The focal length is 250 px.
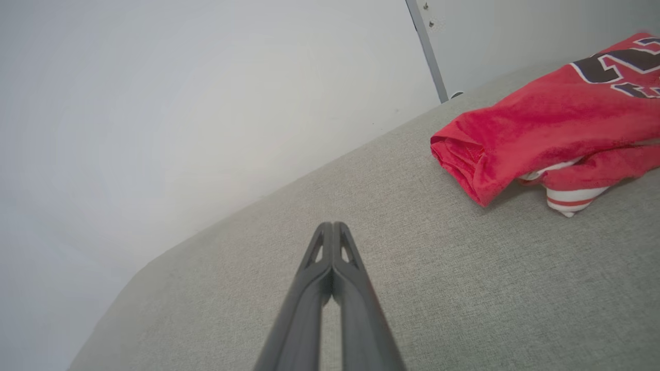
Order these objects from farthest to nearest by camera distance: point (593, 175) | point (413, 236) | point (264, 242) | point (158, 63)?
point (158, 63)
point (264, 242)
point (413, 236)
point (593, 175)

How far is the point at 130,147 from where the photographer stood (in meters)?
0.684

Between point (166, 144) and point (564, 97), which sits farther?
point (166, 144)

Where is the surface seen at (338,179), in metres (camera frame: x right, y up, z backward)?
(0.015, 0.046, -0.449)

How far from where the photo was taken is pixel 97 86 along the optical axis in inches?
23.34

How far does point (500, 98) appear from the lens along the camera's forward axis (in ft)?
1.104

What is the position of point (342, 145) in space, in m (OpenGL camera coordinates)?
(0.035, 0.165, -0.697)

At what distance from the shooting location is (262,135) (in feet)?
2.229

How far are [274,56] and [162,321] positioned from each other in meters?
0.579

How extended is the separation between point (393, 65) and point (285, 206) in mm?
421

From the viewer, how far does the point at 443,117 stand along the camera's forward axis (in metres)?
0.393

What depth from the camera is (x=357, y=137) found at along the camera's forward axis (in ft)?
2.250

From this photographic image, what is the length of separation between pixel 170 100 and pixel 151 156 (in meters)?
0.180

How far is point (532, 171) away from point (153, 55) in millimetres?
741

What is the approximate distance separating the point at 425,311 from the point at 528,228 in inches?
4.02

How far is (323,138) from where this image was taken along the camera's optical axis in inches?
27.07

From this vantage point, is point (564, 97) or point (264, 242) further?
point (264, 242)

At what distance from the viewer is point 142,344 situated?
1.292 ft

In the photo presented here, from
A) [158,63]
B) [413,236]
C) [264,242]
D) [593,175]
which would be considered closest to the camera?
[593,175]

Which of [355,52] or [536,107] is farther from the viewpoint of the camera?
[355,52]

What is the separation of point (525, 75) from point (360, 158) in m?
0.273

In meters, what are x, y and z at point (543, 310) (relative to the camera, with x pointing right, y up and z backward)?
(0.130, -0.064, -0.150)

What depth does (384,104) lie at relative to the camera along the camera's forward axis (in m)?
0.642
